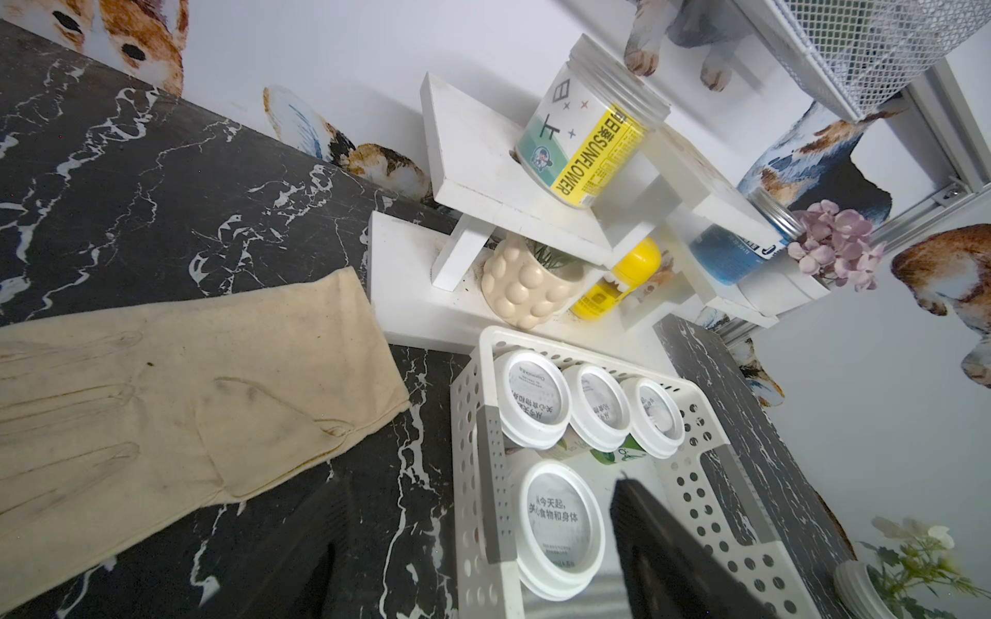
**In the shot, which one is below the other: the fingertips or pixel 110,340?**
In the shot, the fingertips are below pixel 110,340.

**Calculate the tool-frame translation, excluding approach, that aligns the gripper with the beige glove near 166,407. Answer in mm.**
To line the gripper up with the beige glove near 166,407 in its own frame, it should move 178 millimetres to the left and 48 millimetres down.

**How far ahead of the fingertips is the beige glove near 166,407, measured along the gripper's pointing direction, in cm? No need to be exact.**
Approx. 9 centimetres.

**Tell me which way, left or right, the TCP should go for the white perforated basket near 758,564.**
Going by the photo, right.

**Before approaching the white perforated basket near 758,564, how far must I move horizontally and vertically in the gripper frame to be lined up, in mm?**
Move 254 millimetres to the right and 260 millimetres down.

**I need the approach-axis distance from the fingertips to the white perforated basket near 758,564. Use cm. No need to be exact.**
Still 12 centimetres.

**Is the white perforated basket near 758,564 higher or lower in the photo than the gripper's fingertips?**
The white perforated basket near 758,564 is lower in the photo.

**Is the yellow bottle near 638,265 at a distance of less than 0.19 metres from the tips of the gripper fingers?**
No

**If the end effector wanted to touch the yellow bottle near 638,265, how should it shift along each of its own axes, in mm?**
The fingertips will meet the yellow bottle near 638,265 after a gripper-frame move of 183 millimetres to the right, 62 millimetres down and 328 millimetres forward.

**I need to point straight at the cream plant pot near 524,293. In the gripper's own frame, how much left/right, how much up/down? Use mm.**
To line the gripper up with the cream plant pot near 524,293 in its own frame, it should move 40 millimetres to the right and 63 millimetres down.

